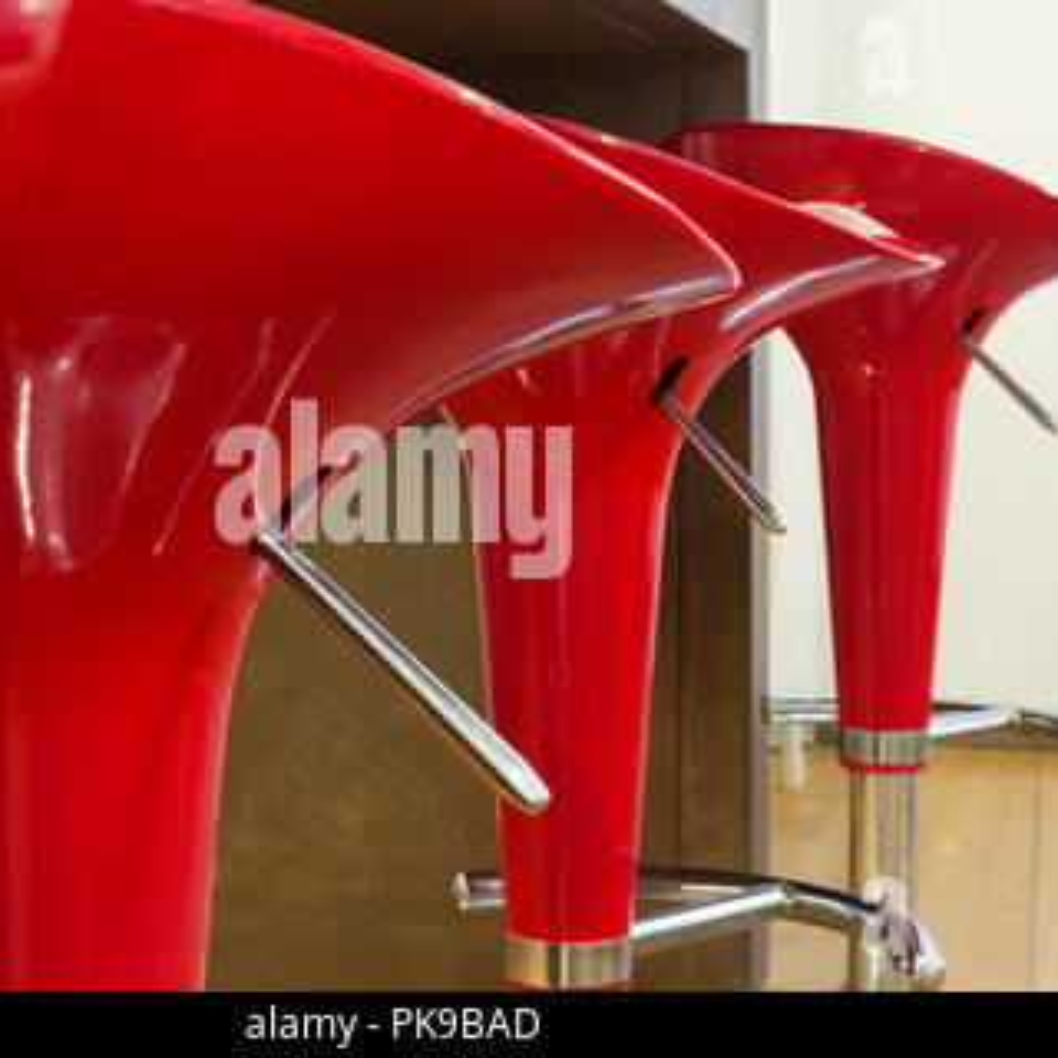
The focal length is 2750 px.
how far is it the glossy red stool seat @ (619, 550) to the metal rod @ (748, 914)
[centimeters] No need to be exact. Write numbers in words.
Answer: twenty-eight centimetres
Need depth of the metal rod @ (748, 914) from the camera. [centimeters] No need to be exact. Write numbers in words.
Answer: one hundred fifty centimetres
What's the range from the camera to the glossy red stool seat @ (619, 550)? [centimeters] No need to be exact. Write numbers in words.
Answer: one hundred thirty-three centimetres
